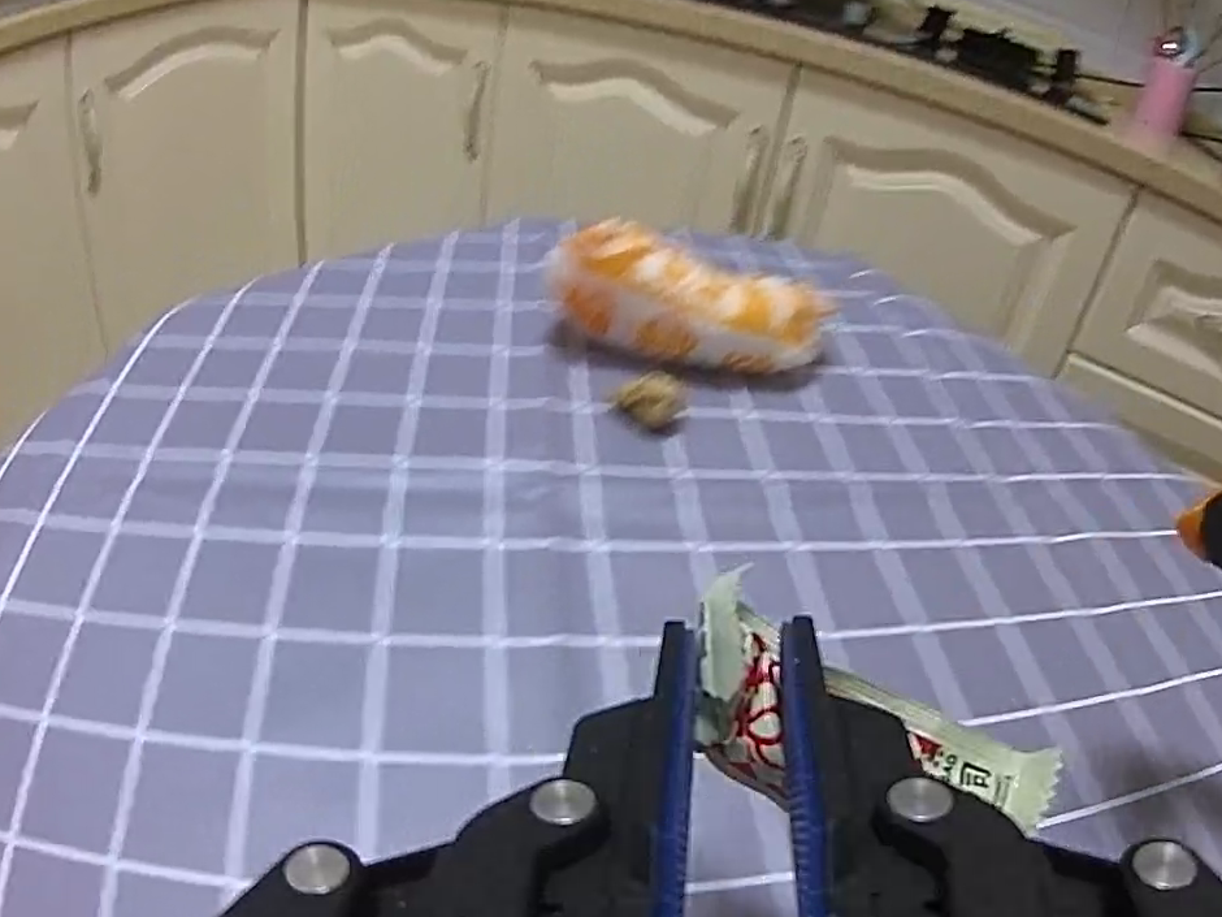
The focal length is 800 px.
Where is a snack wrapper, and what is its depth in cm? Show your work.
Location: (619, 281)
Opposite edges: (548, 257), (816, 355)
Size in pixels = sqrt((816 - 548)**2 + (355 - 257)**2) = 285 px
Real size ~ 12.2 cm
Depth = focal length * real size / size in pixels = 800 * 12.2 / 285 = 34.2 cm
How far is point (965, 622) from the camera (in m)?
0.259
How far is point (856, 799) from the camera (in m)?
0.078
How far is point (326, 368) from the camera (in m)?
0.299
